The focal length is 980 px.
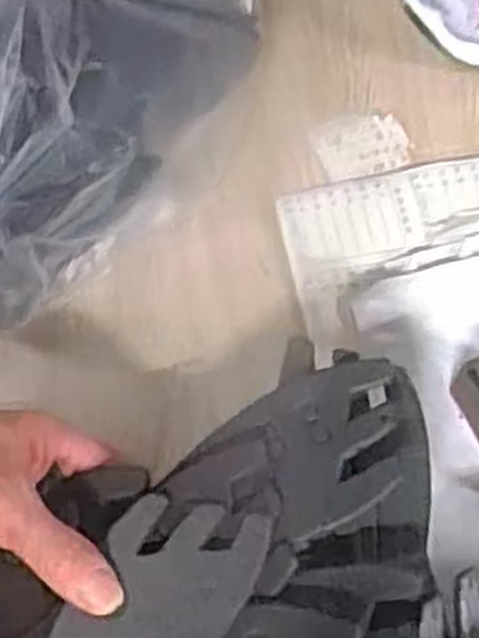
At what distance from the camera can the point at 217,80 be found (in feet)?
1.630

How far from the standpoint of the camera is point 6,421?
0.404m

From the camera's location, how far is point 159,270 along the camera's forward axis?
1.728ft

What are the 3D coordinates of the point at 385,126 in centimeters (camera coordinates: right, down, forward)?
(8.2, -10.9, 56.6)

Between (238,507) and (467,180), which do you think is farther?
(467,180)

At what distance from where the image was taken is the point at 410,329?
51.1 cm

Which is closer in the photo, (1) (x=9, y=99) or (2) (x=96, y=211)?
(1) (x=9, y=99)

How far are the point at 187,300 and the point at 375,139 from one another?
14.4 centimetres

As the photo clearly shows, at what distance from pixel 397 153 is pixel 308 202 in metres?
0.062

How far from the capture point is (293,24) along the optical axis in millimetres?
589

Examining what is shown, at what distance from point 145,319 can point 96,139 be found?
121mm

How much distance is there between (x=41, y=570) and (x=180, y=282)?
0.644 feet

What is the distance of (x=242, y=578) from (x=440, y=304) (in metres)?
0.199

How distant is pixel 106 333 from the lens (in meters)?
0.517

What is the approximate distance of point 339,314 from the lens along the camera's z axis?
1.699ft

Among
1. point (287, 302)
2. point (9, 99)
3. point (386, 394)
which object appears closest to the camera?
point (9, 99)

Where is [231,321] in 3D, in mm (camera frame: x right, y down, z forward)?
(-4, 1, 522)

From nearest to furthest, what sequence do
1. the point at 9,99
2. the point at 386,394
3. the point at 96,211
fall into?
the point at 9,99, the point at 386,394, the point at 96,211

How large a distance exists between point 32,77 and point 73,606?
0.680 ft

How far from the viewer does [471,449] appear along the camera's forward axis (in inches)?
19.20

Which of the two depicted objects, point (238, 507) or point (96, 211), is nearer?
point (238, 507)

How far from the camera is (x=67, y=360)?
0.514 m

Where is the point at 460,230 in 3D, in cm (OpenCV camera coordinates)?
(11.7, -4.7, 53.3)
